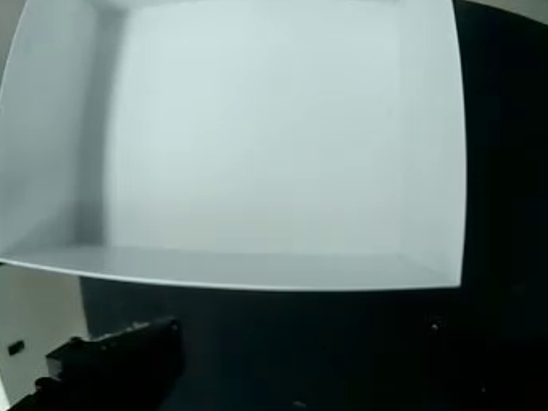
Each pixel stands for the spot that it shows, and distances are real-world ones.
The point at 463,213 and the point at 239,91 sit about 252 mm from each other.
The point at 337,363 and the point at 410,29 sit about 361 mm from each other.
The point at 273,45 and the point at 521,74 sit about 310 mm from each other.
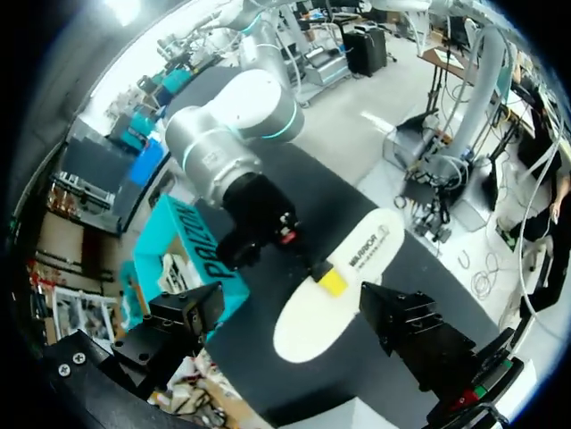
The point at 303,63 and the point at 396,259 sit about 2130 mm from each other.
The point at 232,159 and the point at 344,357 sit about 460 mm from each other.
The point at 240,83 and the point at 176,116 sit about 118 mm from each other.
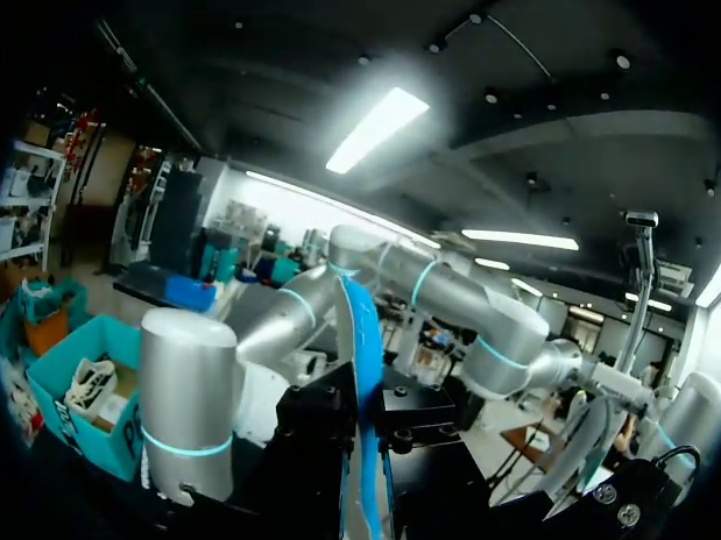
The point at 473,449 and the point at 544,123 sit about 2908 mm from each other.
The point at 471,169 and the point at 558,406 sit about 4141 mm from each other.
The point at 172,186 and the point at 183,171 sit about 133 mm from each other.
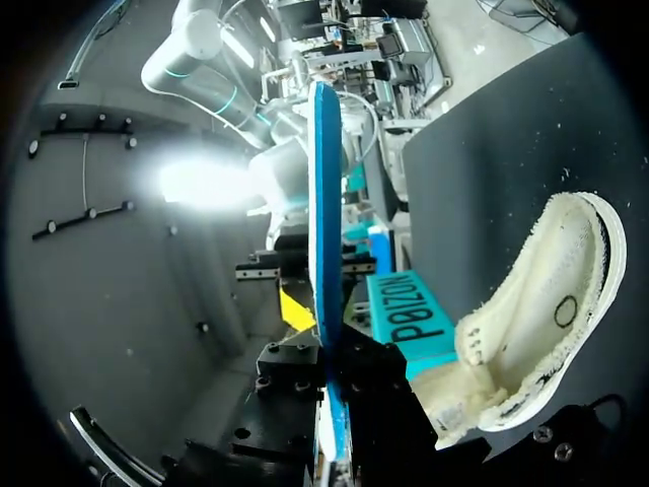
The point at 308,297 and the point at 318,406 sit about 71 mm from each other.
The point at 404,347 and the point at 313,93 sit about 384 mm from each other.
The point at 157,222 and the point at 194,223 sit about 696 mm from each other.
